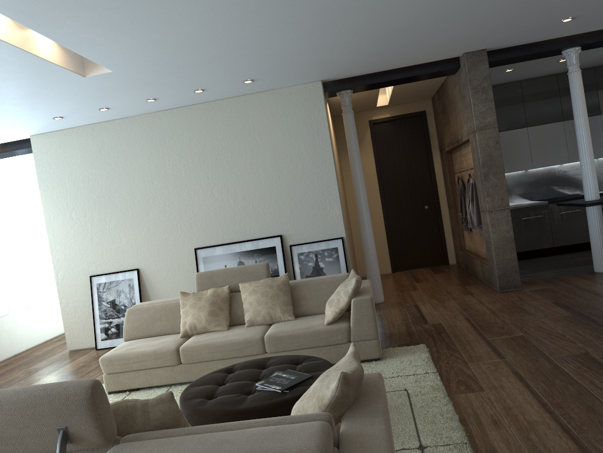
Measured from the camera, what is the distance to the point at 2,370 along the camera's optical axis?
6701 mm

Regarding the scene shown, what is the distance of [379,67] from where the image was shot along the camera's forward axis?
6.46 meters

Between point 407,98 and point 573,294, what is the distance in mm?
4438

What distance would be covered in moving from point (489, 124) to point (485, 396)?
12.9 ft

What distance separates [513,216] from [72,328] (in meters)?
7.00

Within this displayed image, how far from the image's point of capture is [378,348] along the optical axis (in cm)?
451

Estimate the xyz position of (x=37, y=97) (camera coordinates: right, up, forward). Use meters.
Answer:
(-2.73, 1.33, 5.41)

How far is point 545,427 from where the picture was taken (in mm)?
2925

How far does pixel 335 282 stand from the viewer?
5163 millimetres

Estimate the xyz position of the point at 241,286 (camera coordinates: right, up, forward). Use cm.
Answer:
(-60, -60, 522)

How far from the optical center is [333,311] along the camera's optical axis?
4.60m

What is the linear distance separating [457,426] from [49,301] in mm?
7457

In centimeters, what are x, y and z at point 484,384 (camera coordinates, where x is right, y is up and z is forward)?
(129, -111, 368)

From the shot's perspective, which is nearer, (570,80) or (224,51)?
(224,51)

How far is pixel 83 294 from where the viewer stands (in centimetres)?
713

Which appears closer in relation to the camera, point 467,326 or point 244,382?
point 244,382

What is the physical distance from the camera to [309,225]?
22.1 feet

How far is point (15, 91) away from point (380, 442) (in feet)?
16.2

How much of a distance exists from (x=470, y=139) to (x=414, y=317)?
98.5 inches

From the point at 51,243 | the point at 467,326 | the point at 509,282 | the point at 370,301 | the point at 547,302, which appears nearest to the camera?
the point at 370,301

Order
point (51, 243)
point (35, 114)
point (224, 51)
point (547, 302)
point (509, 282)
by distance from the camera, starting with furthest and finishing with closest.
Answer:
point (51, 243)
point (509, 282)
point (35, 114)
point (547, 302)
point (224, 51)

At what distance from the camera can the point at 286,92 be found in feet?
21.9

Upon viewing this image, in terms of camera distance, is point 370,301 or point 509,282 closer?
point 370,301
